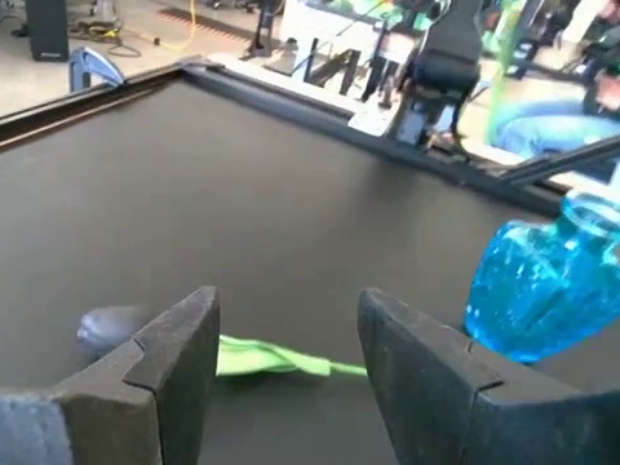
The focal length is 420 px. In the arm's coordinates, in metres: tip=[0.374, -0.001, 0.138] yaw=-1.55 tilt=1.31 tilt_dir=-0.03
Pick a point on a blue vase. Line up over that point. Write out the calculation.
Blue vase: pixel (553, 284)
Spot straight below the gripper: below the image
Error right in the image ~ 0.188 m
Error up in the image ~ 0.115 m
Image right, in the arm's axes = (cos(yaw), sin(yaw)) = (cos(-1.55), sin(-1.55)) = (0.021, -1.000)
Image up, in the arm's axes = (-sin(yaw), cos(yaw)) = (1.000, 0.021)
Move = error right * image right + error up * image up = 0.188 * (0.021, -1.000) + 0.115 * (1.000, 0.021) = (0.119, -0.186) m
New position = tip + move = (0.374, -0.001) + (0.119, -0.186) = (0.493, -0.187) m
Length of the move = sqrt(0.119**2 + (-0.186)**2) = 0.221 m
Lined up before the move (within 0.02 m)? 0.221 >= 0.02, so no
